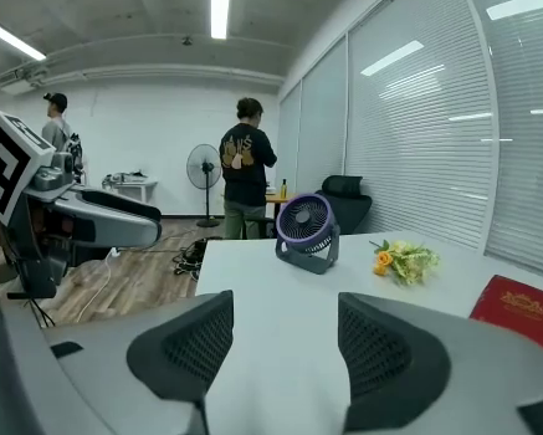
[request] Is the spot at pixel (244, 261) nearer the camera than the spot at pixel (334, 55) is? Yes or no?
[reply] Yes
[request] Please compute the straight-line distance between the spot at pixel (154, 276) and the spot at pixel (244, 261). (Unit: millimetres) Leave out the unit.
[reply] 1666
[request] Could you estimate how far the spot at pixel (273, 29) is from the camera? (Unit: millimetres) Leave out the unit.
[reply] 2429
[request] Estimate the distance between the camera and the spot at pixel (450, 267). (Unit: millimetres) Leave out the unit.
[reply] 445
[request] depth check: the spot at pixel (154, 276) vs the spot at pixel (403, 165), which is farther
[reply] spot at pixel (154, 276)
